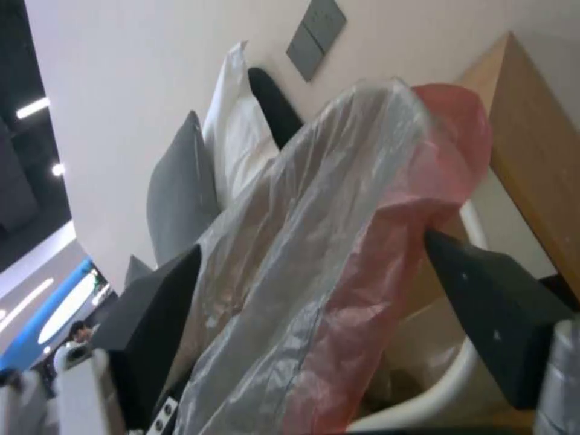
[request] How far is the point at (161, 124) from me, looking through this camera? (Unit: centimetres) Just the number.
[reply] 140.3
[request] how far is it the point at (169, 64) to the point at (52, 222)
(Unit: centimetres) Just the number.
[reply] 502.0
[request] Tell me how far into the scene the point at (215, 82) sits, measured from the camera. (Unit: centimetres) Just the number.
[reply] 106.0
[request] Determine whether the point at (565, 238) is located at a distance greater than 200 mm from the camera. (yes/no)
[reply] Yes.
